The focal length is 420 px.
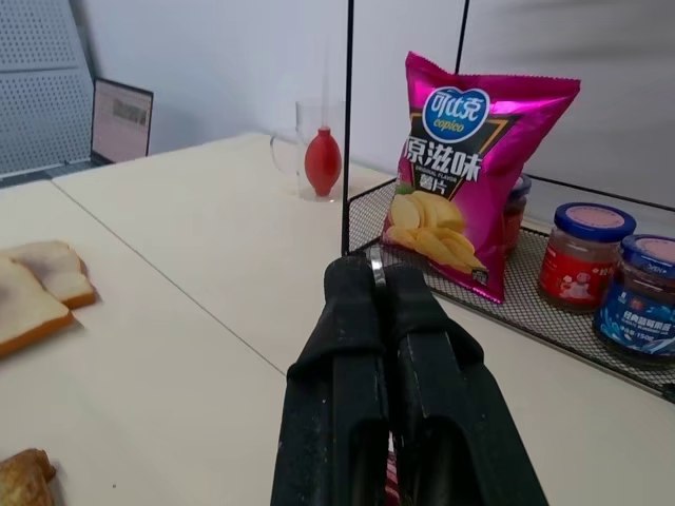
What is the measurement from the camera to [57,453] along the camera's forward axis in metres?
0.245

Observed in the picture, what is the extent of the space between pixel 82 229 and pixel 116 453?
348 mm

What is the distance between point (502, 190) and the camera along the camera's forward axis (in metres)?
0.339

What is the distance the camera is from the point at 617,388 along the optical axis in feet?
0.974

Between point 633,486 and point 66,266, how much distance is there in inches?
18.90

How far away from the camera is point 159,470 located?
237 mm

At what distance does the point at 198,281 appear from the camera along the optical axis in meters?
0.408

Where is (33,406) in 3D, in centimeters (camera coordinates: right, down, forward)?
(-20.1, 10.4, 27.4)

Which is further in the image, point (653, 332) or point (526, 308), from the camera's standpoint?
point (526, 308)

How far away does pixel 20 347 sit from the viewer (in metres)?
0.316

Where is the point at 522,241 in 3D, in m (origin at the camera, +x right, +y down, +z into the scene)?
(0.215, -0.011, 0.470)

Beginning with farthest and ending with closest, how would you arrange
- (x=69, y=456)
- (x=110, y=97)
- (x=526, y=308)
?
(x=110, y=97)
(x=526, y=308)
(x=69, y=456)

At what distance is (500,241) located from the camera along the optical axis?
14.20 inches

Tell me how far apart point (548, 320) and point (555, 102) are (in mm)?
180

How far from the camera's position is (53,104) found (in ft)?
4.442

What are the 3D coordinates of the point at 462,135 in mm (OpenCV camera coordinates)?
(105, -94, 336)

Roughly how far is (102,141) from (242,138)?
1.642 ft

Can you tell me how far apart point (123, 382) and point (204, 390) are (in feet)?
0.195

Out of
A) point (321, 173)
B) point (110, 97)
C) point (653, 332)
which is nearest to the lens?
point (653, 332)

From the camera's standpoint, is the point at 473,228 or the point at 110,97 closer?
the point at 473,228

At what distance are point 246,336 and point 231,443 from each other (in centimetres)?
9.8

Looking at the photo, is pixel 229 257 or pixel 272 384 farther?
pixel 229 257

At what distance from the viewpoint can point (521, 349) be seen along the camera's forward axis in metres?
0.332
